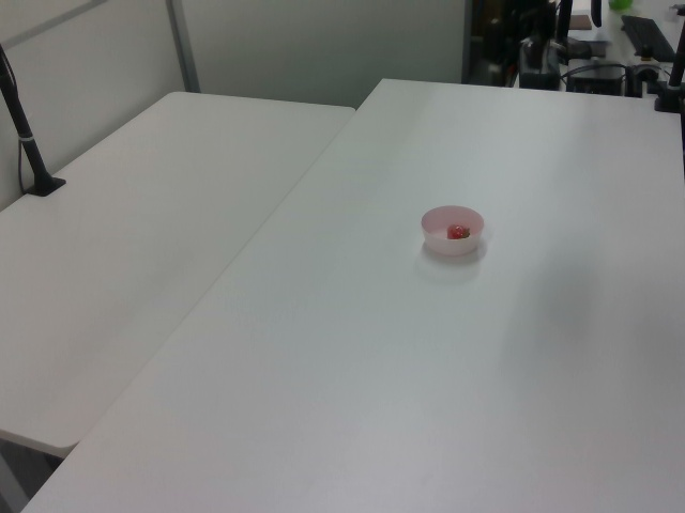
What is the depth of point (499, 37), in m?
0.952
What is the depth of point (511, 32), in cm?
97.3
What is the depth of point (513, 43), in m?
0.974
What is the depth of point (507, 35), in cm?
98.7
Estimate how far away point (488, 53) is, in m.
0.978
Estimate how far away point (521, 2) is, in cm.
94.0
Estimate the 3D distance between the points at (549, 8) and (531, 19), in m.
0.051
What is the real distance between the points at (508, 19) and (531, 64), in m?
0.125
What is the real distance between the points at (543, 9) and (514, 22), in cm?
6.9
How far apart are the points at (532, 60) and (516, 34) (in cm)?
9.9
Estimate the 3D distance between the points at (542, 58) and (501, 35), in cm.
12.8
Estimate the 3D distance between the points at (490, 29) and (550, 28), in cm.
13.3
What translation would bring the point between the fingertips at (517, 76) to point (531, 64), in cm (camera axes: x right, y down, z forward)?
2.9, -2.5, 2.2
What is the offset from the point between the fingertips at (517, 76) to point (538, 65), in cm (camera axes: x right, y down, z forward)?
3.8, -2.1, 1.2
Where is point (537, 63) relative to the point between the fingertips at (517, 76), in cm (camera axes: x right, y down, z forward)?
3.6, -2.4, 1.2
